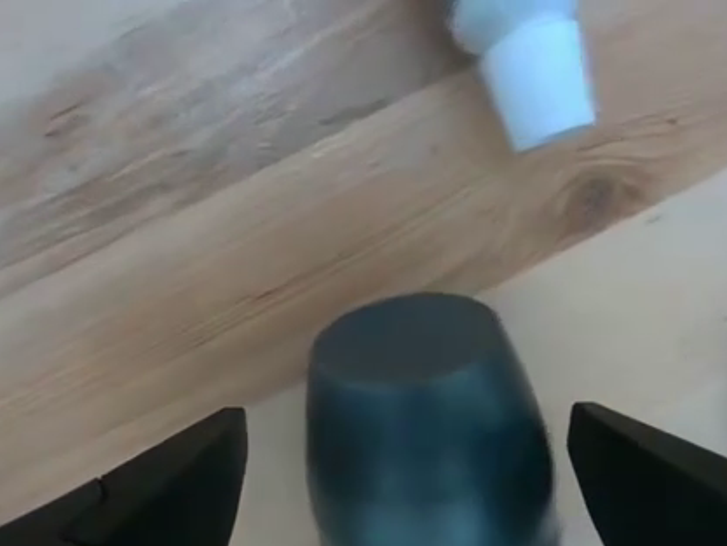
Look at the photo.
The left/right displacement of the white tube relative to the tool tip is 1.6 centimeters to the right.
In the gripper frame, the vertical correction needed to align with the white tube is 6.8 centimeters up.
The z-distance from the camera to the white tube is 9.1 centimeters.
